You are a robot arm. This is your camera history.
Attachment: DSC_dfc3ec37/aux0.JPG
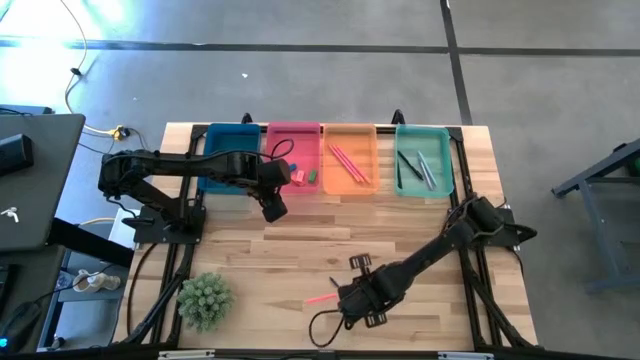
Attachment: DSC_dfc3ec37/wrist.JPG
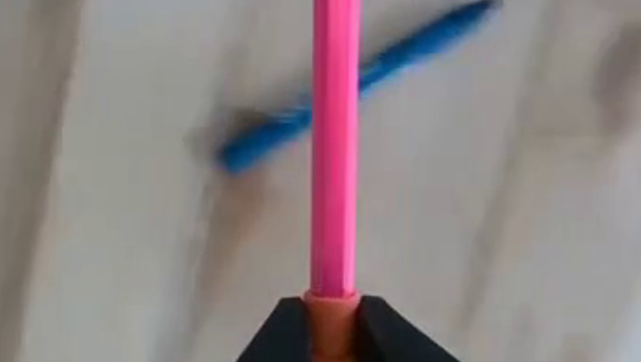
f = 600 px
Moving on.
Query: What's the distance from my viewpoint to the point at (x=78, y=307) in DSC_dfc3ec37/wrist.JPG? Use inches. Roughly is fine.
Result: Maybe 6 inches.
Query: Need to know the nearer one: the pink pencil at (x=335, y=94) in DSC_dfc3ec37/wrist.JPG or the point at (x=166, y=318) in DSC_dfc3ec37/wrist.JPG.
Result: The pink pencil at (x=335, y=94) in DSC_dfc3ec37/wrist.JPG, by the look of it.
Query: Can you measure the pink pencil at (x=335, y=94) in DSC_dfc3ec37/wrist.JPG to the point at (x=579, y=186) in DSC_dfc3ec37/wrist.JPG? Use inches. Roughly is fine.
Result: Just about 5 inches.
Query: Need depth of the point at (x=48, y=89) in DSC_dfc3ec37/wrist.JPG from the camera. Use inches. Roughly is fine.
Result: It's 6 inches away.
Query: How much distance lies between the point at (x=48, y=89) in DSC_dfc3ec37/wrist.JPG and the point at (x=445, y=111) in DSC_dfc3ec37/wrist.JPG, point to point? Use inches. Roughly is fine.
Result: The distance is about 4 inches.
